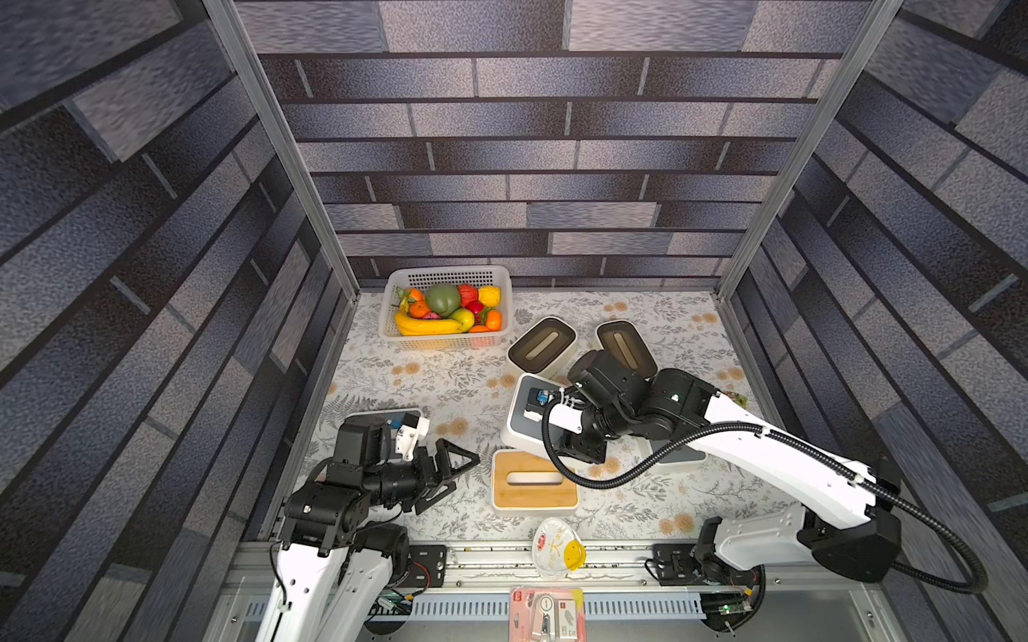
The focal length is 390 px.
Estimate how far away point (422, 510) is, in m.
0.638
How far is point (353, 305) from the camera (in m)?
1.259
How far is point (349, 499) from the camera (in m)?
0.475
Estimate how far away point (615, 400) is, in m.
0.496
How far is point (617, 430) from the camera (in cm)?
54.3
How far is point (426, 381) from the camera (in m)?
1.026
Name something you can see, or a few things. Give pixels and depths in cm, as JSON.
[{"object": "white plastic fruit basket", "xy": [424, 306], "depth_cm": 110.0}, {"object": "orange toy fruit", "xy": [493, 319], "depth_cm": 108.5}, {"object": "instant noodle cup", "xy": [558, 552], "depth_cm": 69.1}, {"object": "yellow toy banana", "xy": [407, 326], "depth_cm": 102.0}, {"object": "aluminium rail", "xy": [608, 558], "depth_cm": 78.1}, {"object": "yellow-green toy lemon", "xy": [464, 315], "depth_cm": 106.1}]
